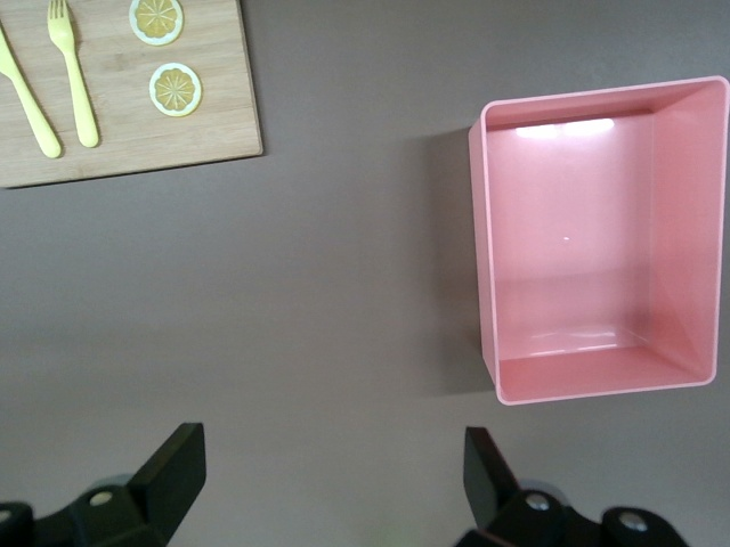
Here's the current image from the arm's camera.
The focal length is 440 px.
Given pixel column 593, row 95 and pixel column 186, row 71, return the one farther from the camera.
Pixel column 186, row 71.
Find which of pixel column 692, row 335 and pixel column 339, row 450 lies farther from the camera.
Pixel column 339, row 450.
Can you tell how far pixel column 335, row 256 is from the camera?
Roughly 0.554 m.
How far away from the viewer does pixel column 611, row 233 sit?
Roughly 0.545 m.
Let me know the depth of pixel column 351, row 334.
Roughly 0.573 m.
